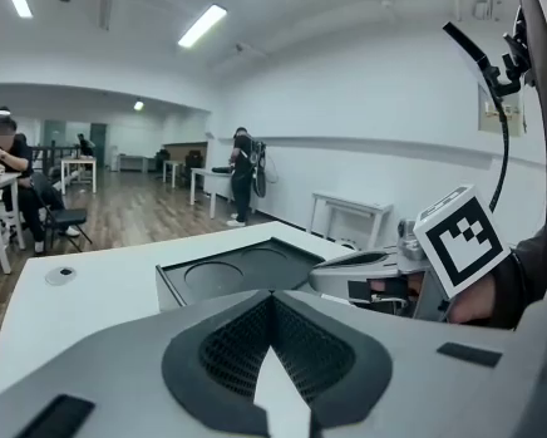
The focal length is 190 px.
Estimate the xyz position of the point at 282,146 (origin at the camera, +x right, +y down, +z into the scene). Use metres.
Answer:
(0.159, -1.194, 2.961)

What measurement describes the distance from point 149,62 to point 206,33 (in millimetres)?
1363

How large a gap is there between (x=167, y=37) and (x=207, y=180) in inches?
126.53

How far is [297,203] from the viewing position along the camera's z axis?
9.709ft

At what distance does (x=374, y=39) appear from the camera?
1.621m

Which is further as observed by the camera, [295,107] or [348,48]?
[295,107]

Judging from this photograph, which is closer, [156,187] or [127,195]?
[127,195]

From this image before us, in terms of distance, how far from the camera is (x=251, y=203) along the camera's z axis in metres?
3.678

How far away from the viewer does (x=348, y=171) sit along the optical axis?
2344 millimetres

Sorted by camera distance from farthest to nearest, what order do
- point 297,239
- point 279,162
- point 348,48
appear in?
1. point 279,162
2. point 348,48
3. point 297,239

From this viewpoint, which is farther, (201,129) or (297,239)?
(201,129)

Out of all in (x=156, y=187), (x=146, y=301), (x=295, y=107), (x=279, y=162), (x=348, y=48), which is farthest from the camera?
(x=156, y=187)

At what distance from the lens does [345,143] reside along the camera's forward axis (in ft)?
7.511

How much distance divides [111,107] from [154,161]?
6.999ft

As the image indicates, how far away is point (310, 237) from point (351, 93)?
2318 mm

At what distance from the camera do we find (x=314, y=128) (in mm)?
2495

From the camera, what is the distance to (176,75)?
305.2cm

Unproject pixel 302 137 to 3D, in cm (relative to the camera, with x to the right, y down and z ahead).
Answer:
(44.8, -121.7, 265.6)

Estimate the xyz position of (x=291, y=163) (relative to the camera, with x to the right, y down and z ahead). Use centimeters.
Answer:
(29.2, -87.4, 290.9)

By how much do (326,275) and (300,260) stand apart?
0.480ft

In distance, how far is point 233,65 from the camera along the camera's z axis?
3.267 m

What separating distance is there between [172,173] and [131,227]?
3.030 meters

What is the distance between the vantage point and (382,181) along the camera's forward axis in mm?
2078
